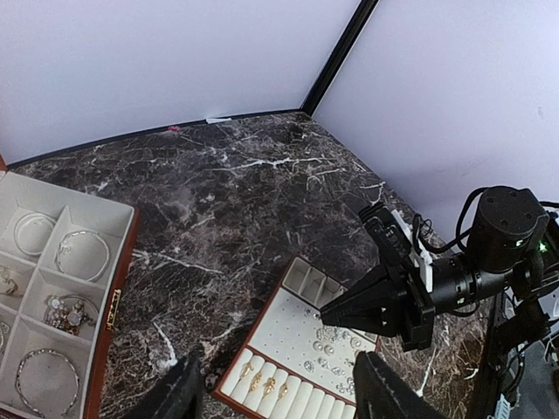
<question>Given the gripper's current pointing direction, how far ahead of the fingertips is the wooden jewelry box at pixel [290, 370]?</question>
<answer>5.0in</answer>
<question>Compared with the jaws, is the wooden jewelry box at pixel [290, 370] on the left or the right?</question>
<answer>Right</answer>
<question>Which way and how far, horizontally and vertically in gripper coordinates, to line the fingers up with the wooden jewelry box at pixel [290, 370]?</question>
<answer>0.6in to the right and 7.0in down</answer>
